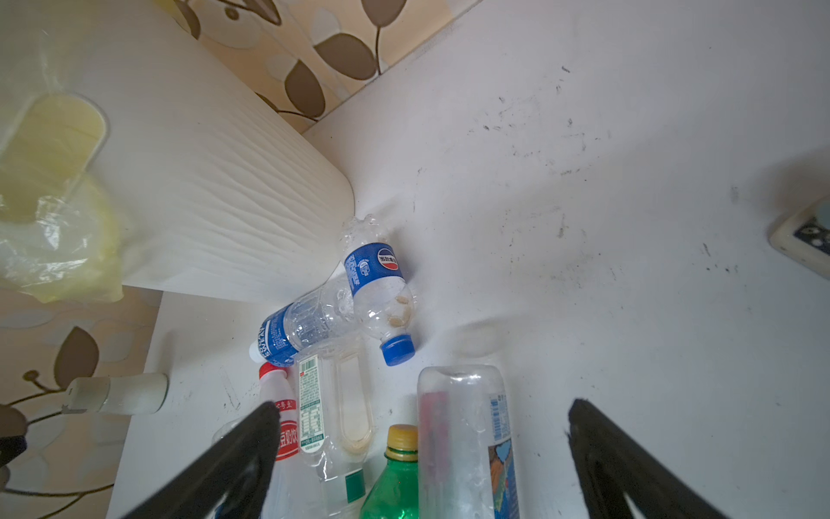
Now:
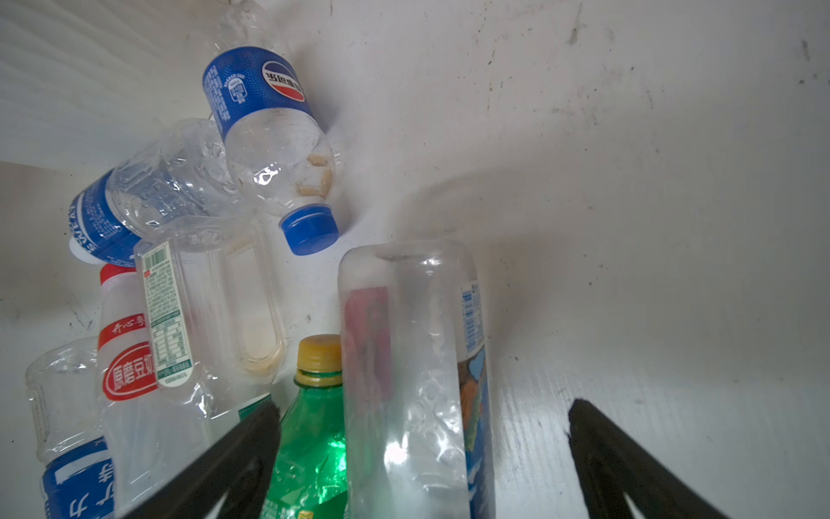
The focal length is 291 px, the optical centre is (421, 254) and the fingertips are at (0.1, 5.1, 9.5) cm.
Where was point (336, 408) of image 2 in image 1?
[412, 478]
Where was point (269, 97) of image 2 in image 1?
[380, 271]
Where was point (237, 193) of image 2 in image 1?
[354, 322]
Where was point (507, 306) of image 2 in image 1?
[529, 412]
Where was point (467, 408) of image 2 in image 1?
[495, 479]
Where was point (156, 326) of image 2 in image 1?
[304, 409]
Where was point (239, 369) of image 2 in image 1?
[340, 447]
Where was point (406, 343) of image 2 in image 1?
[458, 432]
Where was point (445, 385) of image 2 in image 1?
[481, 462]
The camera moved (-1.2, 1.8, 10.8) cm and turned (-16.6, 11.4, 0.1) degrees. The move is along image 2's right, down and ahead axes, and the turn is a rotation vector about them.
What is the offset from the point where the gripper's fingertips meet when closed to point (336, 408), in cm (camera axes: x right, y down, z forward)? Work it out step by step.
Match in image 1: (412, 478)
Lens distortion: small, but non-square pixels can throw off triangulation
Depth ≈ 15.3 cm
Right of the camera ≈ -4.5 cm
Down from the camera ≈ 7.6 cm
From the fingertips = (right, down, depth) − fingertips = (-4.5, 7.6, 15.3) − (0.1, 5.1, 9.5) = (-4.6, 2.5, 5.8) cm
Between the fingers? no
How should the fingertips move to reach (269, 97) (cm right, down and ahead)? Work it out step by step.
Match in image 1: (380, 271)
Lens distortion: small, but non-square pixels can throw off triangulation
Depth ≈ 16.7 cm
Right of the camera ≈ -8.8 cm
Down from the camera ≈ -8.4 cm
From the fingertips = (right, down, depth) − fingertips = (-8.8, -8.4, 16.7) − (0.1, 5.1, 9.5) = (-8.9, -13.5, 7.2) cm
Between the fingers? no
